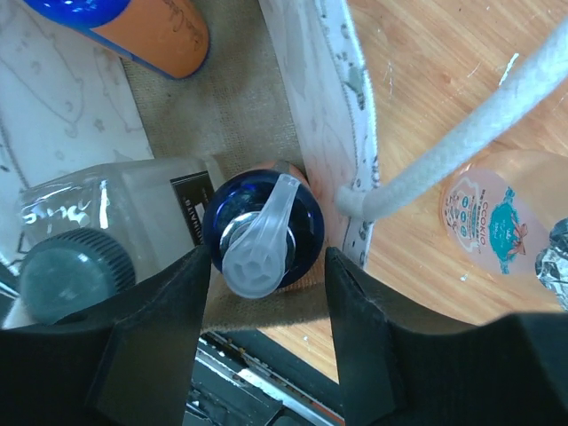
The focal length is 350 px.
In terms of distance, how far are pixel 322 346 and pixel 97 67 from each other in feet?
0.926

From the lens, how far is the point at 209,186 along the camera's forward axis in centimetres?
23.0

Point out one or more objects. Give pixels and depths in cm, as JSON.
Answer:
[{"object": "amber-orange bottle", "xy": [145, 31], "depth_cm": 17.2}, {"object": "dark cap", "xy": [66, 279], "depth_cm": 10.9}, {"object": "dark blue pump bottle", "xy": [261, 226], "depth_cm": 12.2}]

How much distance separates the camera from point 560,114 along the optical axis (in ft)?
0.879

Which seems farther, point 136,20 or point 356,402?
point 136,20

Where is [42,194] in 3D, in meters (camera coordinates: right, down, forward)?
(-0.090, -0.006, 0.128)

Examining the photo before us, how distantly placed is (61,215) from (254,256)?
0.075 m

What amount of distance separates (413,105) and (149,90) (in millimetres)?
209

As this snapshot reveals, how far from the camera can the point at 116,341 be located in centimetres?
6.5

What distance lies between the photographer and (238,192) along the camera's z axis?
0.485 ft

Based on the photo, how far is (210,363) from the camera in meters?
0.317

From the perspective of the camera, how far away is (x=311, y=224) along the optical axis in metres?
0.148

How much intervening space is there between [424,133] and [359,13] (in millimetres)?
104

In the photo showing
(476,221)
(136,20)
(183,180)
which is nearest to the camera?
(136,20)

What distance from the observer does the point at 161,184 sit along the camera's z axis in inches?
6.40

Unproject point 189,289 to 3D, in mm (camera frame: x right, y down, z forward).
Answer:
(-31, 27, 115)

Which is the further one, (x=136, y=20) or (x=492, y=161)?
(x=492, y=161)

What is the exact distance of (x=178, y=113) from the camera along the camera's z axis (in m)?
0.276
